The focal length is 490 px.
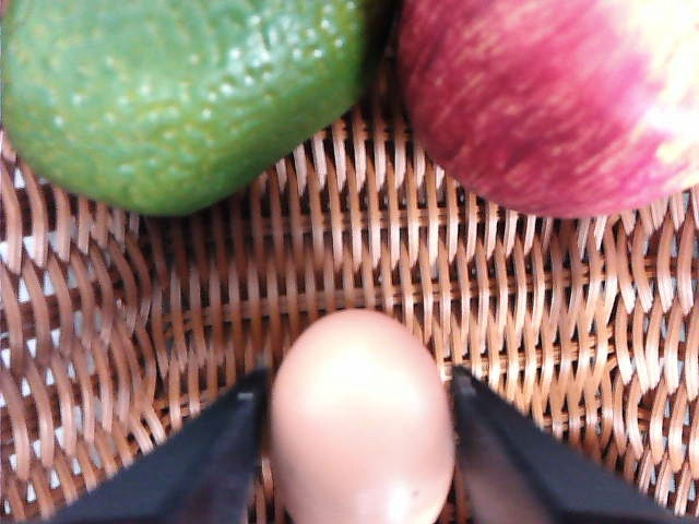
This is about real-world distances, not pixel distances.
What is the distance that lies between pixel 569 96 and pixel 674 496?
12.1 centimetres

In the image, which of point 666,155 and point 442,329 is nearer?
point 666,155

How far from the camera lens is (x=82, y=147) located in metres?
0.081

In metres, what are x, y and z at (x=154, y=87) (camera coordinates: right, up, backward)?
(-0.032, 0.027, -0.077)

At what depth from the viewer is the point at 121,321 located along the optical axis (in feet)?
0.411

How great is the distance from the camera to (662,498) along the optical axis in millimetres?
135

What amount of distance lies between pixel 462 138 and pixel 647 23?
1.19 inches

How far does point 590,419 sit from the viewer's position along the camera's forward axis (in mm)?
146

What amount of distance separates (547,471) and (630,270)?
8.0 centimetres

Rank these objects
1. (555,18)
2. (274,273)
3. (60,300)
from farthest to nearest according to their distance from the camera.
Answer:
(274,273), (60,300), (555,18)

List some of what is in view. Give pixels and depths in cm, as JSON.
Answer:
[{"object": "basket", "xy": [524, 317], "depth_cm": 14.1}, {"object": "red-yellow apple", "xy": [557, 98], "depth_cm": 6.9}, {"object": "green fruit", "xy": [176, 88], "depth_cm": 7.8}, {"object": "egg", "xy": [360, 419], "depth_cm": 9.5}]

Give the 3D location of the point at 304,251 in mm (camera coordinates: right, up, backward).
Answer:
(-16, 3, -135)

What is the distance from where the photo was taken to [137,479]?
0.076 meters

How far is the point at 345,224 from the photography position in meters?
0.135

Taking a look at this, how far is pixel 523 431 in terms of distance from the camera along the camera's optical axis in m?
0.091

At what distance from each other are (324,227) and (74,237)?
59mm

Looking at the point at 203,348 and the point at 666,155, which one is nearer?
the point at 666,155

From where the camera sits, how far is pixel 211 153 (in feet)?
0.285
